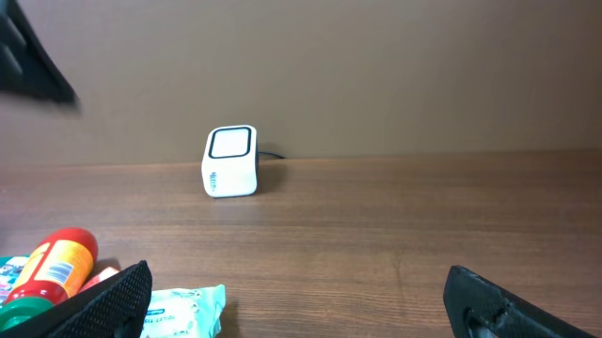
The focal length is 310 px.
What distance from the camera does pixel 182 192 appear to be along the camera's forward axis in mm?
549

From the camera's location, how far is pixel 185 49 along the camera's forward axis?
0.566 meters

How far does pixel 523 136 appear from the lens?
57.5 cm

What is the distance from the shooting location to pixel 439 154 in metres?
0.606

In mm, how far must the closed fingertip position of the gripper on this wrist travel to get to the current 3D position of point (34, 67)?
212

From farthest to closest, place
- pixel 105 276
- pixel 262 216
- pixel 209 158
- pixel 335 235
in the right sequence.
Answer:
pixel 209 158
pixel 262 216
pixel 335 235
pixel 105 276

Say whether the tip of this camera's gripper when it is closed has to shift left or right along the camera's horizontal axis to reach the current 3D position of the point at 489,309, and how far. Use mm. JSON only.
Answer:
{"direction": "right", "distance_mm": 47}

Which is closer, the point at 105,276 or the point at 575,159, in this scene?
the point at 105,276

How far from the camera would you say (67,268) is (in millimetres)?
304

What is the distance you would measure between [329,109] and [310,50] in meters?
0.114

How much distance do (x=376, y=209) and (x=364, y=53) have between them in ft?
0.918

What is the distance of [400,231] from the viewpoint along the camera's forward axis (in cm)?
40.3

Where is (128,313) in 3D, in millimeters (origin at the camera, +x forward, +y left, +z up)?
(83, 46, -40)

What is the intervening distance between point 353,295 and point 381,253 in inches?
2.94

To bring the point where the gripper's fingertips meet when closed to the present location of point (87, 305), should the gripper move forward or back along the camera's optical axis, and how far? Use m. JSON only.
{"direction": "back", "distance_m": 0.028}

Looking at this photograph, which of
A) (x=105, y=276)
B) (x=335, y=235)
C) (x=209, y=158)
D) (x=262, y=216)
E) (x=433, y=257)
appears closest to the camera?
(x=105, y=276)

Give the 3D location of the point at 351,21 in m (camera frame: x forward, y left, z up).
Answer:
(0.518, -0.091, 0.251)

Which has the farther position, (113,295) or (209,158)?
(209,158)

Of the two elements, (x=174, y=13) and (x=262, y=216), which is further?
(x=174, y=13)

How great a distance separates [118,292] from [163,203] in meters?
0.479

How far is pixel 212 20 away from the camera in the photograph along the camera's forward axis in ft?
1.768

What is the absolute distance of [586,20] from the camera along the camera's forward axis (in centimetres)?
48.3

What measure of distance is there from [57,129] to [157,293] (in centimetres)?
58.5

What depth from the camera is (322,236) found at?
40.7 cm

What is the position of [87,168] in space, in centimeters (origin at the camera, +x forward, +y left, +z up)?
(68.7, 47.7, -0.1)

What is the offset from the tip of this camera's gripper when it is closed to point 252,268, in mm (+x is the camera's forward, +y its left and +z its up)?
(269, 54, -85)

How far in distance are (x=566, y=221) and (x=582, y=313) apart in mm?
160
